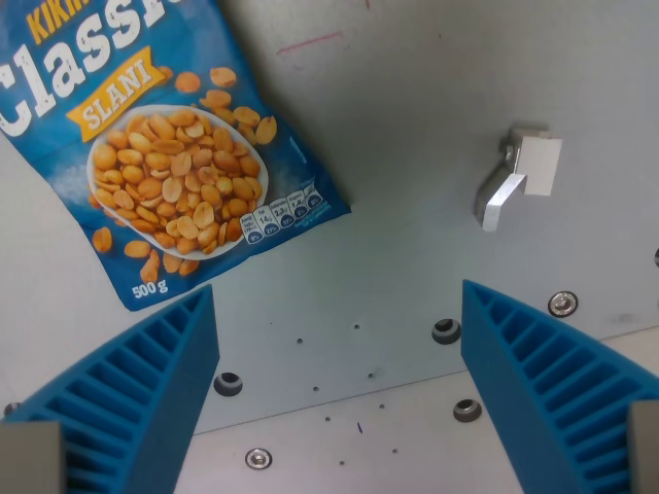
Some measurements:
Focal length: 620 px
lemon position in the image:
Can't see any lemon
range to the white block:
38.2 cm
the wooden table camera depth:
Not in the image
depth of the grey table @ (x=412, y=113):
40.0 cm
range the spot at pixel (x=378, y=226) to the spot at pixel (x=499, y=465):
24.8 cm
